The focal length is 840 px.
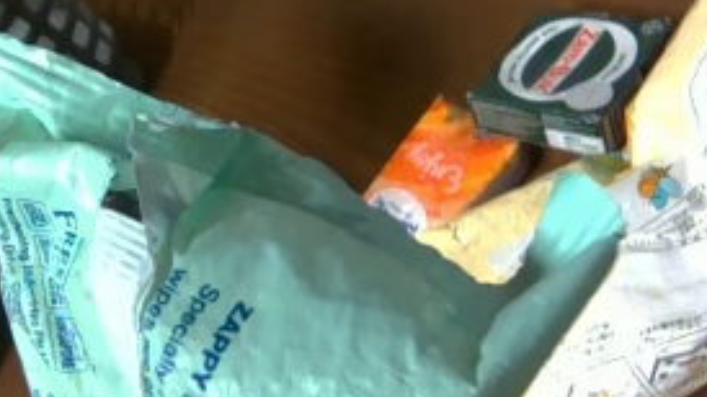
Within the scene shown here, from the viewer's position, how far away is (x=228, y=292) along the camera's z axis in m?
0.073

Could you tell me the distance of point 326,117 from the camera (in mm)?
499

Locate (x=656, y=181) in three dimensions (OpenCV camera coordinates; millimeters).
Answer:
(102, -5, 311)

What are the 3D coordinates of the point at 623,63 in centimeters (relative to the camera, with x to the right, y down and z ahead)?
(10.5, -5.4, 35.8)

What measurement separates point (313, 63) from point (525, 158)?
18.6cm

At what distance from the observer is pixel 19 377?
0.571 metres

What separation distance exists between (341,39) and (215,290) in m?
0.461

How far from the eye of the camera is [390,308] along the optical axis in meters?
0.072

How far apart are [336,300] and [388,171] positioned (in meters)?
0.331

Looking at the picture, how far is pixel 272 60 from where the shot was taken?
55.4cm

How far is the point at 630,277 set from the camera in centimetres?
29.3

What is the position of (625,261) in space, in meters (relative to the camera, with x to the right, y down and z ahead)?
(0.087, 0.021, 0.293)

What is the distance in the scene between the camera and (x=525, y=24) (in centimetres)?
44.3

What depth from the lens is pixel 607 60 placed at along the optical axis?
363 mm

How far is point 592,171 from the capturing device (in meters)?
0.333

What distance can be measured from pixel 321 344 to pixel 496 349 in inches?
0.56
